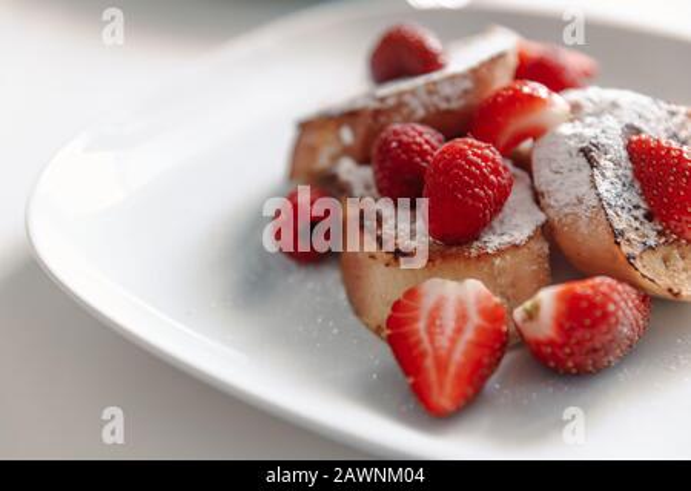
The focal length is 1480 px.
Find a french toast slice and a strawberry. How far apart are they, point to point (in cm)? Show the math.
French toast slice: pixel (407, 105), depth ≈ 40.4 cm
Strawberry: pixel (584, 324), depth ≈ 32.6 cm
Difference in the image plane ≈ 6.6 cm
Depth difference = 40.4 − 32.6 = 7.8 cm
Straight-line distance = √(difference in the image plane² + depth difference²) = √(6.6² + 7.8²) = 10.2 cm
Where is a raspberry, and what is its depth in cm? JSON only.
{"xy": [466, 189], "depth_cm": 34.5}
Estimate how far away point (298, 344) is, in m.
0.357
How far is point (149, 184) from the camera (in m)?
0.417
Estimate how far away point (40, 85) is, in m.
0.508
